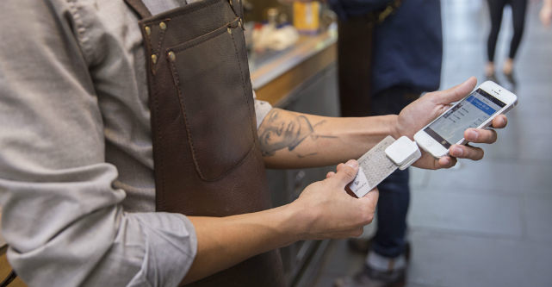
What's the camera's distance to the spot at pixel [21, 111]? No need to be exact.
19 inches
What's the z-distance of the white smartphone @ [465, 118] from the camera? No need to be exact.
28 inches
Give the depth of the spot at pixel [141, 10] relative to the camera. No need to be exact.
22 inches
Tell me the distance from the viewpoint to the spot at pixel [229, 65]. No need to be exact.
24 inches
Depth of the spot at pixel [71, 55] from the viewer? No need to be exact.
20 inches
If you measured straight from the spot at pixel [71, 55] to the white smartphone @ [465, 118] with a ruler, what would you get? No need to be exact.
18 inches
